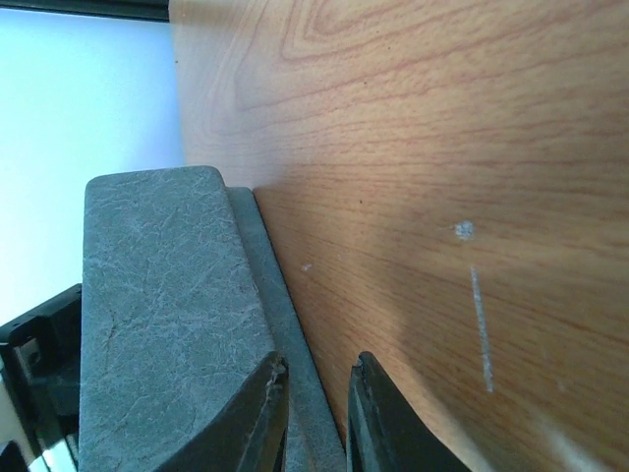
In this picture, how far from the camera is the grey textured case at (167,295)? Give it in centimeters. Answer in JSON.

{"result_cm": 14.7}

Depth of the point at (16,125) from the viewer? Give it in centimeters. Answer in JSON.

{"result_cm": 59.1}

